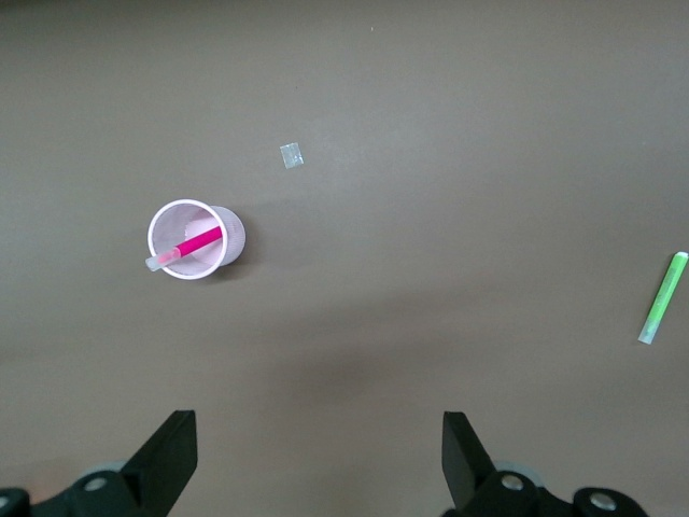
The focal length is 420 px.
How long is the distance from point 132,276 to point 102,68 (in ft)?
0.879

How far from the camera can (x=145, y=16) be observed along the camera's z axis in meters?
0.514

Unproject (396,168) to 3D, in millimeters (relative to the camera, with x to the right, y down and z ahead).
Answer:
(63, -122, 538)

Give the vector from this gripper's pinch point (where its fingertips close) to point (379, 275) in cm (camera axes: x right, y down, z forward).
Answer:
(5.3, -4.6, 39.5)

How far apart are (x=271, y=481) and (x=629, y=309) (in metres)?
0.557

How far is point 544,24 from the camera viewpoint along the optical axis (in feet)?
1.672

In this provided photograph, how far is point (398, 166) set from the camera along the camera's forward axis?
1.764 feet

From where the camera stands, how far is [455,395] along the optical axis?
0.583 m

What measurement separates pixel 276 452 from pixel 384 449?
15.7cm

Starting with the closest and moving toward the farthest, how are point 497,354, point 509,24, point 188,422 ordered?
point 188,422
point 509,24
point 497,354

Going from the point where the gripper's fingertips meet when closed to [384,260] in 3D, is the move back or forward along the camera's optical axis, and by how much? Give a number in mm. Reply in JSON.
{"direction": "forward", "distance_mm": 392}

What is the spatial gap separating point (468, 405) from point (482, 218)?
262 millimetres

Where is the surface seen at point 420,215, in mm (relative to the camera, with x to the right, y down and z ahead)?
(95, -62, 547)

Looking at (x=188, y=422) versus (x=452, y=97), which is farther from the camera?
(x=452, y=97)

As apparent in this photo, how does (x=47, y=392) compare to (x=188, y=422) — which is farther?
(x=47, y=392)

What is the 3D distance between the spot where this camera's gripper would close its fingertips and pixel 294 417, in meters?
0.459

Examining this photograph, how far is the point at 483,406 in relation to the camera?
58.5 cm

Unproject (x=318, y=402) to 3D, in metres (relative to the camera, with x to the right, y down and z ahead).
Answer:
(-0.042, 0.196, 0.587)

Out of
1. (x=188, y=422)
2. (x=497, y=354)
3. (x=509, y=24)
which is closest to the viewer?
(x=188, y=422)

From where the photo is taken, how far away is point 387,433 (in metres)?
0.593

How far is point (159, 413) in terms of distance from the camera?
0.591 m

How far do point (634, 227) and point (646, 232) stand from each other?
1.7 centimetres

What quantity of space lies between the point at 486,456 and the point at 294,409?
1.665 ft

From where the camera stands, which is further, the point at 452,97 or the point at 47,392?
the point at 47,392

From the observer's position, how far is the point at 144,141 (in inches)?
21.13

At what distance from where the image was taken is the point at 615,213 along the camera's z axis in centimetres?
54.4

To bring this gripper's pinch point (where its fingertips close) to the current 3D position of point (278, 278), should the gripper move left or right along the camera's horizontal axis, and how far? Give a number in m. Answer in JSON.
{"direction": "left", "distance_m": 0.083}
